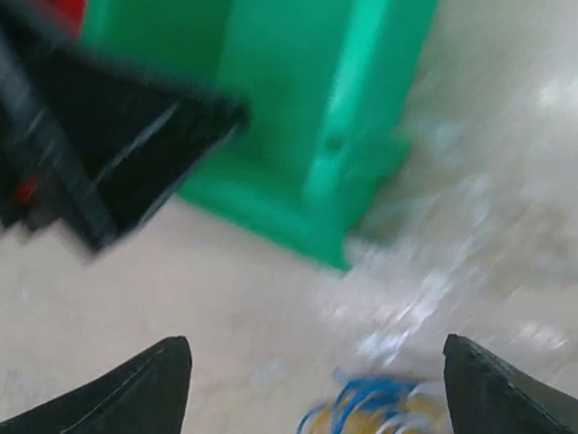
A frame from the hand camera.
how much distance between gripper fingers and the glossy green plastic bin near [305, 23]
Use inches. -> 6.8 in
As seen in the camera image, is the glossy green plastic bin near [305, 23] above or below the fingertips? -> above
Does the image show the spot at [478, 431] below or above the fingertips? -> below
